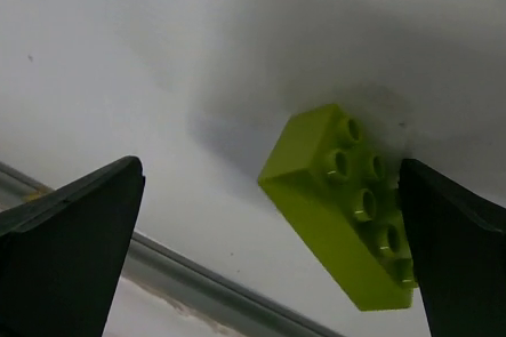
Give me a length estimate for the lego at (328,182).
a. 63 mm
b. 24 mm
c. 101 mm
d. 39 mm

a

